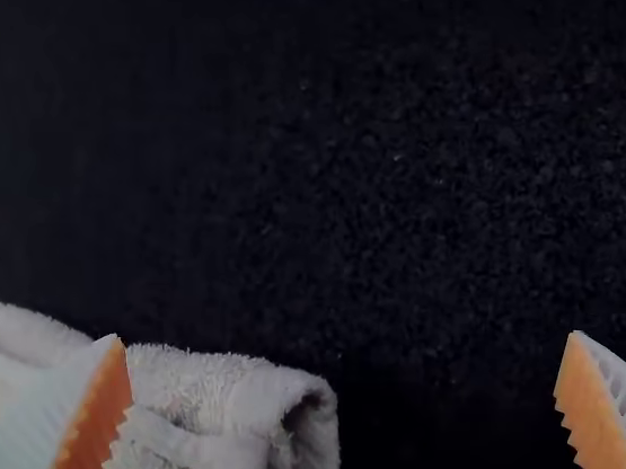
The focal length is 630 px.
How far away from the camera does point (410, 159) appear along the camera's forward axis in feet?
0.47

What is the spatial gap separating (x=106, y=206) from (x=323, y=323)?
0.09 m

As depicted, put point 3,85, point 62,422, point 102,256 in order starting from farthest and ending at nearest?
point 3,85 > point 102,256 > point 62,422

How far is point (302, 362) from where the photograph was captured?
145 mm

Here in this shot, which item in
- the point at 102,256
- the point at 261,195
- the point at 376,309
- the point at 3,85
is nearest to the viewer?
the point at 376,309

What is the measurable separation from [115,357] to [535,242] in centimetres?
8.8

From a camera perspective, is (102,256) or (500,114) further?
(102,256)

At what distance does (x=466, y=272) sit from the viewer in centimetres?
13.0

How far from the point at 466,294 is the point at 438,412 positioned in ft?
0.08

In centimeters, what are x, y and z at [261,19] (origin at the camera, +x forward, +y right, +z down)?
(17.9, -1.6, -6.5)

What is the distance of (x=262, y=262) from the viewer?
0.517 feet

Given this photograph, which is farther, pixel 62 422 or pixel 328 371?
pixel 328 371

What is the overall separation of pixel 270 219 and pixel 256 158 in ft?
0.06

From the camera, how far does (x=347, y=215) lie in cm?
14.8

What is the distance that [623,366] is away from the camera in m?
0.10

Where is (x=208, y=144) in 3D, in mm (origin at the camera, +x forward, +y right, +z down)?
(177, -30, -26)

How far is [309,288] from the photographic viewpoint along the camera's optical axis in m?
0.15

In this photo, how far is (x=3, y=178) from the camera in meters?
0.24

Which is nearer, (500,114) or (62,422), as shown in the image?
(62,422)

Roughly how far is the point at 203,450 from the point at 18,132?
7.40 inches

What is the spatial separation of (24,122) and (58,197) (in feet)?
0.19

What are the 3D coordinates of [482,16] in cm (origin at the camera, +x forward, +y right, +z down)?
(14.1, 4.1, -5.5)

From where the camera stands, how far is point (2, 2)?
310mm
